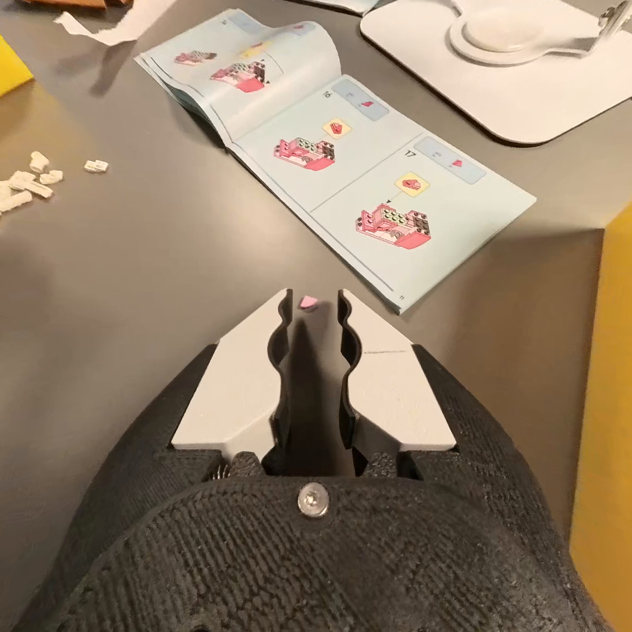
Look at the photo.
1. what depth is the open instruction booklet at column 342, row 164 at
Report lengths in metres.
The depth is 0.201 m.
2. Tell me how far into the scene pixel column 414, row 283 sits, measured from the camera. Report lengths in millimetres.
That's 160 mm.
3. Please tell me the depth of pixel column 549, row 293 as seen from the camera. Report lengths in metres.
Its depth is about 0.153 m.
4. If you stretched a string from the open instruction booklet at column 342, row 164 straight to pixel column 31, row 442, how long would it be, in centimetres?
About 26.3 cm.
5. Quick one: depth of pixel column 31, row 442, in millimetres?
The camera is 148 mm from pixel column 31, row 442.
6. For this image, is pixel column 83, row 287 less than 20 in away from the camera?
Yes.
